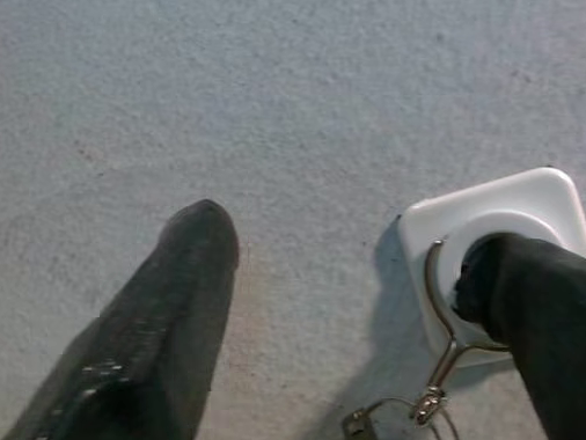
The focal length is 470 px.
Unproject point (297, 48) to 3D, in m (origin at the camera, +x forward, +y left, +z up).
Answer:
(0.138, -0.001, 0.051)

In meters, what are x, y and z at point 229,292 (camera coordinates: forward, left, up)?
(0.118, 0.016, -0.018)

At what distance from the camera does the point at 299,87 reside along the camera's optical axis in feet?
0.454

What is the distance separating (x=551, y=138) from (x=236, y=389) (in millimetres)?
116

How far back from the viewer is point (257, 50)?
0.143 m

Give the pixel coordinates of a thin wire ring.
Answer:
[420,439]

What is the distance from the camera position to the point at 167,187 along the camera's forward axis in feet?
0.513

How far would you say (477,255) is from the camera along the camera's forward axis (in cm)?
11.0

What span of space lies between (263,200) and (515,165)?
7.2 centimetres

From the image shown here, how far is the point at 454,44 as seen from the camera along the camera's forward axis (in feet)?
0.400

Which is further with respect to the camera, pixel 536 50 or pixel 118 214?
pixel 118 214

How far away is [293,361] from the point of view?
14.1 cm

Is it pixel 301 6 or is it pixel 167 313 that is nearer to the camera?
pixel 167 313

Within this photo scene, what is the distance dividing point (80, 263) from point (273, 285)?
7.5cm

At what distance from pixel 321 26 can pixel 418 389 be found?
0.349ft

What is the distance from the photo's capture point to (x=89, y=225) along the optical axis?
16.9 centimetres

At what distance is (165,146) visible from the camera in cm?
15.6
